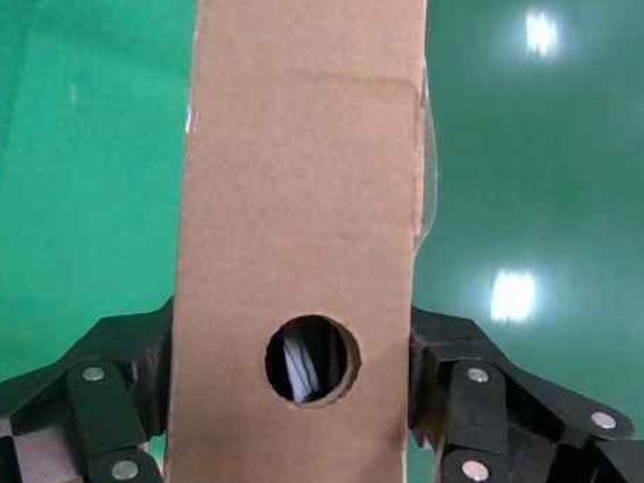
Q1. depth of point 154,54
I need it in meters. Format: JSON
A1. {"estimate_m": 0.590}

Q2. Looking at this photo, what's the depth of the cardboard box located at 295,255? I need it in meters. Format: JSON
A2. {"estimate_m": 0.129}

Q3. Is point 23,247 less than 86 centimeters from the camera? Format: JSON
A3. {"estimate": true}

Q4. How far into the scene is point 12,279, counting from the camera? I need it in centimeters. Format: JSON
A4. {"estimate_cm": 51.7}

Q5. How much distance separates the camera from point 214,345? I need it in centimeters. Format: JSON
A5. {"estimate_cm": 12.5}

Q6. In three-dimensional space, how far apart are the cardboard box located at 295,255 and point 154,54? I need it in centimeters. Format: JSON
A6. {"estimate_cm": 51.9}

